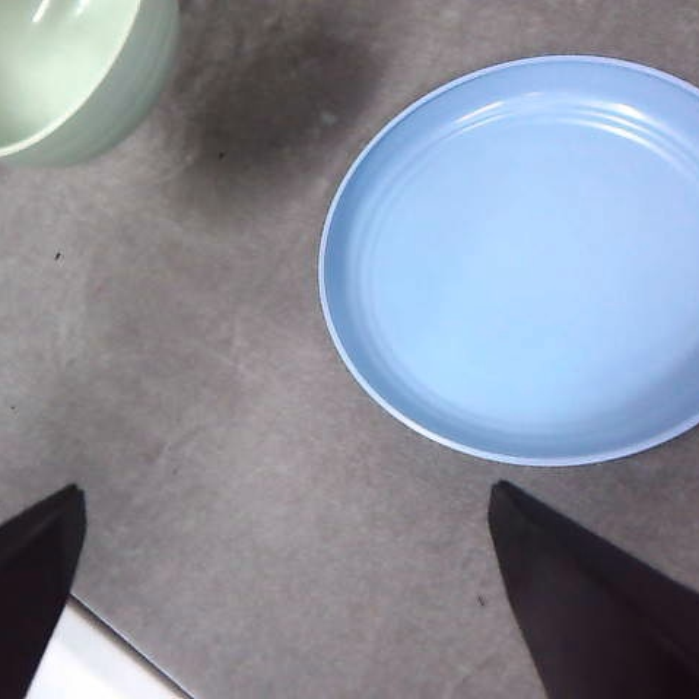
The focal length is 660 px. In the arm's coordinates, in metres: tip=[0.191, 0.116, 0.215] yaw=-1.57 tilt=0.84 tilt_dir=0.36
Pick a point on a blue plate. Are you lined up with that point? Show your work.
Blue plate: pixel (533, 238)
Spot straight below the gripper: (443, 575)
Gap right in the picture ≈ 0.057 m
Gap up in the picture ≈ 0.152 m
Picture right, in the arm's axes = (cos(yaw), sin(yaw)) = (cos(-1.57), sin(-1.57)) = (0.001, -1.000)
Picture up, in the arm's axes = (-sin(yaw), cos(yaw)) = (1.000, 0.001)
Move = gap right × picture right + gap up × picture up = 0.057 × (0.001, -1.000) + 0.152 × (1.000, 0.001) = (0.152, -0.057) m
New position = tip + move = (0.191, 0.116) + (0.152, -0.057) = (0.343, 0.059) m
Distance to move = √(0.152² + (-0.057)²) = 0.162 m
Lined up (within 0.02 m)? 0.162 ≥ 0.02, so no
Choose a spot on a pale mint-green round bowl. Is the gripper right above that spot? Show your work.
Pale mint-green round bowl: pixel (40, 82)
Spot straight below the gripper: (443, 575)
Gap right in the picture ≈ -0.167 m
Gap up in the picture ≈ 0.231 m
Picture right, in the arm's axes = (cos(yaw), sin(yaw)) = (cos(-1.57), sin(-1.57)) = (0.001, -1.000)
Picture up, in the arm's axes = (-sin(yaw), cos(yaw)) = (1.000, 0.001)
Move = gap right × picture right + gap up × picture up = -0.167 × (0.001, -1.000) + 0.231 × (1.000, 0.001) = (0.231, 0.167) m
New position = tip + move = (0.191, 0.116) + (0.231, 0.167) = (0.422, 0.283) m
Distance to move = √(0.231² + 0.167²) = 0.285 m
Lined up (within 0.02 m)? 0.285 ≥ 0.02, so no
